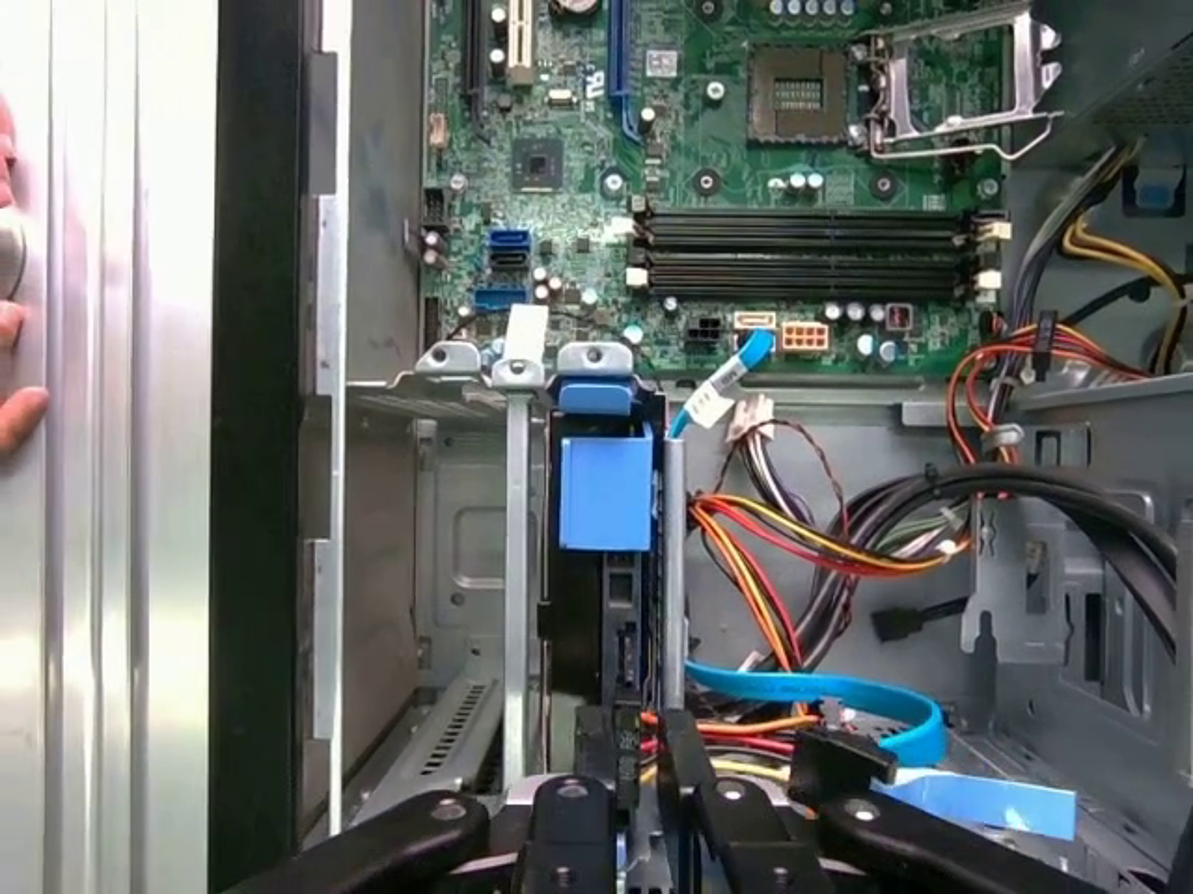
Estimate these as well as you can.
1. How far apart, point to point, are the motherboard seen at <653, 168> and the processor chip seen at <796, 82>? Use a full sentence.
As the crow flies, the motherboard seen at <653, 168> to the processor chip seen at <796, 82> is 3 in.
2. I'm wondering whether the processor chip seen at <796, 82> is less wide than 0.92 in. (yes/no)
no
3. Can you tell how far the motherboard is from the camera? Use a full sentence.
By my estimate, the motherboard is 12 in from the camera.
